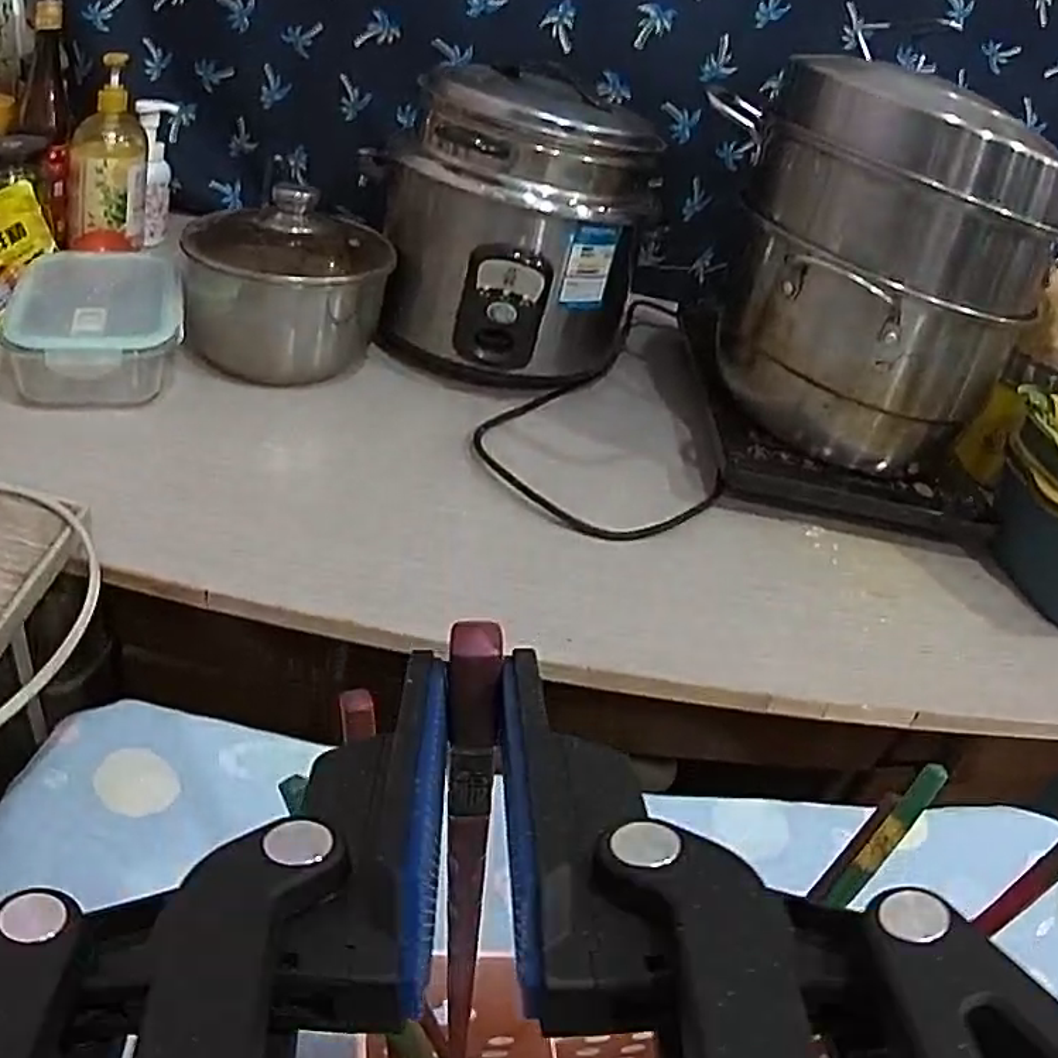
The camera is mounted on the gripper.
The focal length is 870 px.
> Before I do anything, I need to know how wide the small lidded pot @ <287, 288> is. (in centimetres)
Approximately 17.3 centimetres.
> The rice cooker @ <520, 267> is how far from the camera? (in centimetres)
Approximately 70.9 centimetres.
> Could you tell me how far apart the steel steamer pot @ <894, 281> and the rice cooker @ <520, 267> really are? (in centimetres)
Approximately 30.4 centimetres.
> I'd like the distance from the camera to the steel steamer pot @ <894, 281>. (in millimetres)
Approximately 599 millimetres.
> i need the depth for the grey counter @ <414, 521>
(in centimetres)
Approximately 60.3 centimetres.
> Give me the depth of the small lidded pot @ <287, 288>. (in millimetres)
Approximately 675 millimetres.
